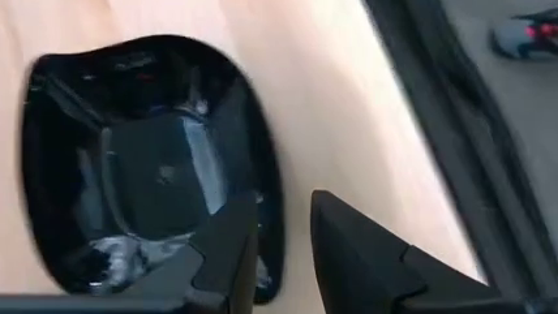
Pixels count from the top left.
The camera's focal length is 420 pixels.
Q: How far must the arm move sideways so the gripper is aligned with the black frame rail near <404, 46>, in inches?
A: right by 1.9 in
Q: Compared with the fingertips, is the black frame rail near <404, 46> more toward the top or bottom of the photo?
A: top
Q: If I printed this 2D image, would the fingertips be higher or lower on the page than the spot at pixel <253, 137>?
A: lower
